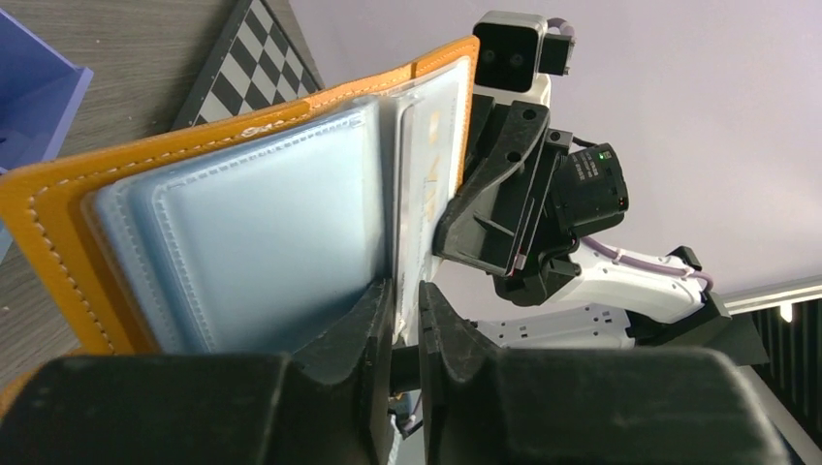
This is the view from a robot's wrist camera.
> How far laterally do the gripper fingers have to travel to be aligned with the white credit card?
1.0 cm to the right
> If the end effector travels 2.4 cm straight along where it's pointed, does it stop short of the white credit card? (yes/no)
yes
